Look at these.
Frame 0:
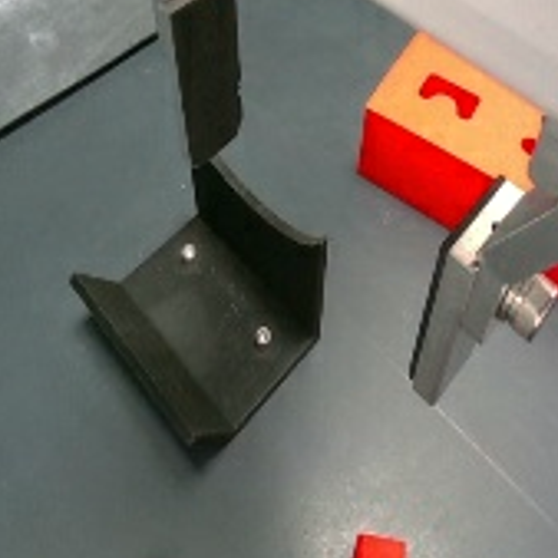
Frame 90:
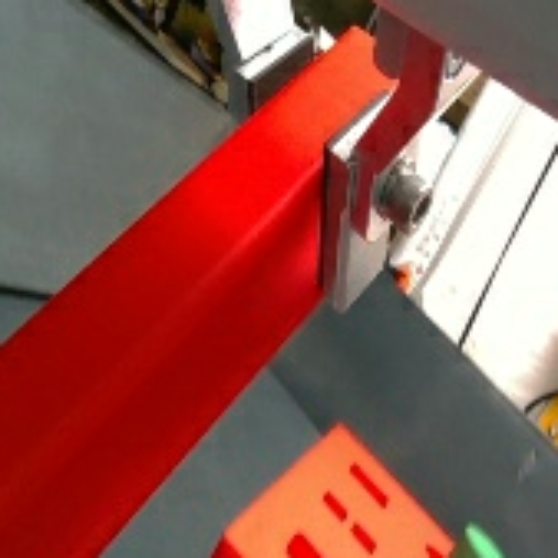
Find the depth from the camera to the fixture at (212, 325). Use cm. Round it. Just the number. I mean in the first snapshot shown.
34
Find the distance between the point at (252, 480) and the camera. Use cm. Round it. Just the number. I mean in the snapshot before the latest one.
30
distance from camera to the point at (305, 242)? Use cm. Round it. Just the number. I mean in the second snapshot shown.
13
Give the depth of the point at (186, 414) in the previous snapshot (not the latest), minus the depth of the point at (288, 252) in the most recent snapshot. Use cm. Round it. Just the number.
16
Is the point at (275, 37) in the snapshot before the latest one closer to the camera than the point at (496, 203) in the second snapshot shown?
Yes.
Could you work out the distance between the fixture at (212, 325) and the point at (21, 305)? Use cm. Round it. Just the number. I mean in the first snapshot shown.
14
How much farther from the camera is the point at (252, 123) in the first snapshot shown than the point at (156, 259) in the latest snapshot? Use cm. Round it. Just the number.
34
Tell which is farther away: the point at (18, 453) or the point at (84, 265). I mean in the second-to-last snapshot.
point at (84, 265)
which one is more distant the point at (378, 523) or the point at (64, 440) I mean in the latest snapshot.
point at (378, 523)
